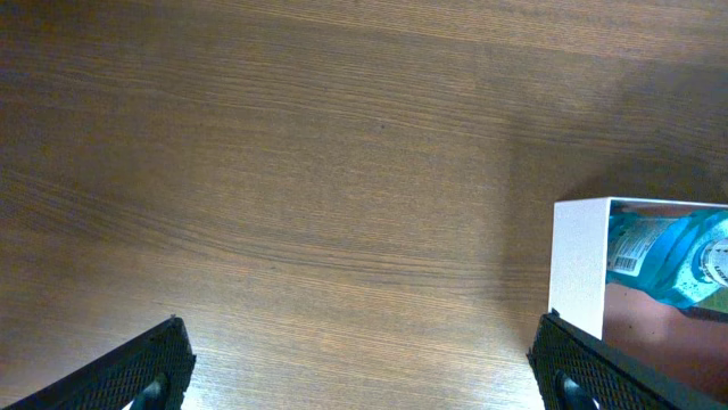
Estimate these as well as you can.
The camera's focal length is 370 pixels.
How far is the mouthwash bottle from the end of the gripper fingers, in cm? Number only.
28.7
